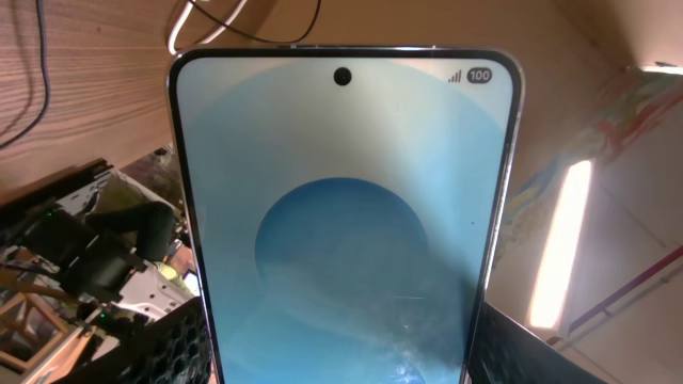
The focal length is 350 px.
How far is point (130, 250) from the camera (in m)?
0.472
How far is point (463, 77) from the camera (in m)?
0.069
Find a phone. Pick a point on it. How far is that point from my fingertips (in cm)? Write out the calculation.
Where the fingertips would meet: pixel (338, 315), depth ≈ 9.5 cm
Phone: pixel (345, 143), depth ≈ 7.4 cm
Forward = object depth - fingertip depth = 7.4 - 9.5 = -2.1 cm
Right of the fingertips ≈ 0.2 cm
Down from the fingertips ≈ -4.4 cm
Straight-line distance = √(forward² + right² + down²) = √((-2.1)² + 0.2² + (-4.4)²) = 4.9 cm
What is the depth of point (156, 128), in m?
0.686
